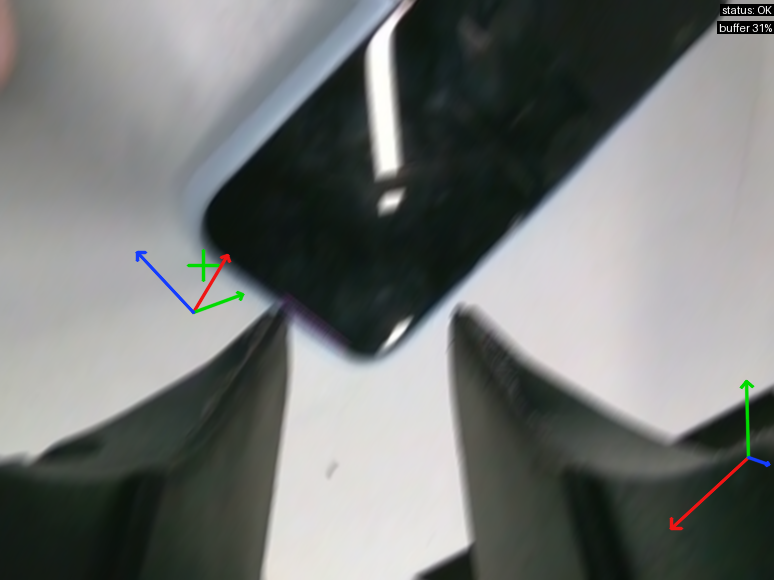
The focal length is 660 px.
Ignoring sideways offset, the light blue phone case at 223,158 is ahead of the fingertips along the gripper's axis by 31 millimeters.
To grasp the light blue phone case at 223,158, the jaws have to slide left.
